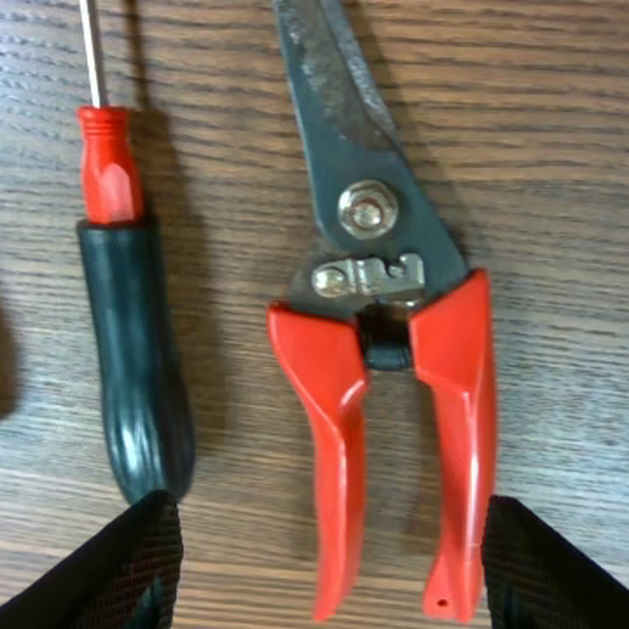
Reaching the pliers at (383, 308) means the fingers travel 12 millimetres to the right, 17 millimetres up and 48 millimetres forward.
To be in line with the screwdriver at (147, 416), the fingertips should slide 43 millimetres to the left.
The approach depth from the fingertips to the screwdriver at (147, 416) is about 39 millimetres.
